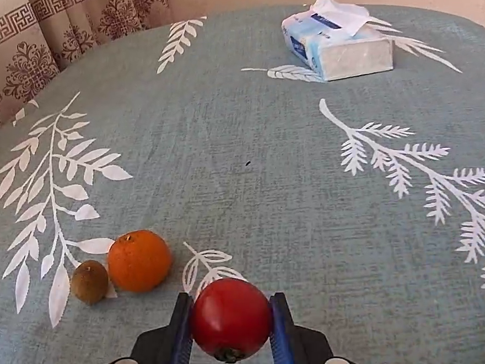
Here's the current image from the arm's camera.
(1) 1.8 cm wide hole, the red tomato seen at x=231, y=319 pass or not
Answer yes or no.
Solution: no
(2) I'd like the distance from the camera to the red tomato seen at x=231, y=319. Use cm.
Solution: Its depth is about 11 cm.
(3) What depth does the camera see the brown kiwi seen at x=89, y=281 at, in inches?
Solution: 8 in or so.
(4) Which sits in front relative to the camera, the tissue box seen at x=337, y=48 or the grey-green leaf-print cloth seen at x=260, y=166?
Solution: It's the grey-green leaf-print cloth.
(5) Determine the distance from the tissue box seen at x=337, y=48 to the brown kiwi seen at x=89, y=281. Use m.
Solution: I get 0.31 m.
